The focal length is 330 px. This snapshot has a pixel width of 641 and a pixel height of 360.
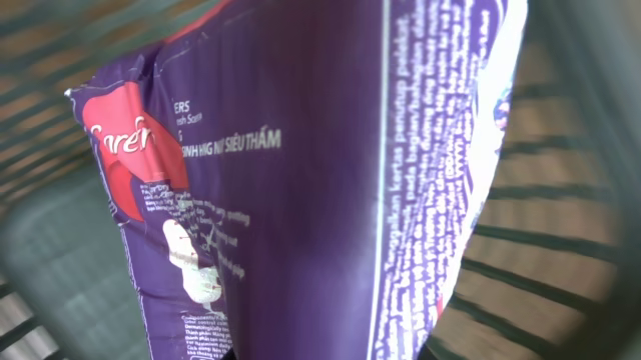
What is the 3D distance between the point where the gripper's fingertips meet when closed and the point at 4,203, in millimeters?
307

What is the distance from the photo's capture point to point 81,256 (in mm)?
299

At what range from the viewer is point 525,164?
9.95 inches

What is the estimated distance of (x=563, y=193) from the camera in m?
0.24

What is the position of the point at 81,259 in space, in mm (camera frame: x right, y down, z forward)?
(-224, 73, 299)

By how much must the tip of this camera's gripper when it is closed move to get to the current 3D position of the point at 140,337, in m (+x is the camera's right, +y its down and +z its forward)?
(-0.175, 0.117, 0.216)

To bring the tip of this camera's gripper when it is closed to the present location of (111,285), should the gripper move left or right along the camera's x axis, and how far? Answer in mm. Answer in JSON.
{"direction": "left", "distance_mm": 199}

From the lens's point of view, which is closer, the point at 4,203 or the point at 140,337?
the point at 4,203

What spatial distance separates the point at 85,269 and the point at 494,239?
376 millimetres

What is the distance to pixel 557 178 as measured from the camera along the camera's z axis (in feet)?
0.78

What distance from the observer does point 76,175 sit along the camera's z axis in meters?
0.29

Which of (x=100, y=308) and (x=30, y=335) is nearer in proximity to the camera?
(x=30, y=335)

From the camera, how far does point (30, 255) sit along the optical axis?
28.5 cm

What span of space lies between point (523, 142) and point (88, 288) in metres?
0.40

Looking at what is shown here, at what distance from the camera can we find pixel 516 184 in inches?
10.58

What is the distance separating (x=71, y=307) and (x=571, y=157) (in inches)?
16.89

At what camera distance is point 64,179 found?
28.2cm

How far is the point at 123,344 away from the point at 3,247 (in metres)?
0.13

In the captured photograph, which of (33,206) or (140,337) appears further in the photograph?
(140,337)

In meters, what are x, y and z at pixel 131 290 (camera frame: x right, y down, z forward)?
(-0.183, 0.105, 0.310)

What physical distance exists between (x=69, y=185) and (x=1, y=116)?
110 millimetres

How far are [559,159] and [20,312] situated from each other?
43.4cm

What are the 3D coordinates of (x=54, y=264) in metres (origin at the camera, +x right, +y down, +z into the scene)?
(-0.244, 0.076, 0.293)

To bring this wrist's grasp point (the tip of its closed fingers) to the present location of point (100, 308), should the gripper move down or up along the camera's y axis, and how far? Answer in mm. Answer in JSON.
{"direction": "down", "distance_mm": 86}

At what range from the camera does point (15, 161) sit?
0.23m
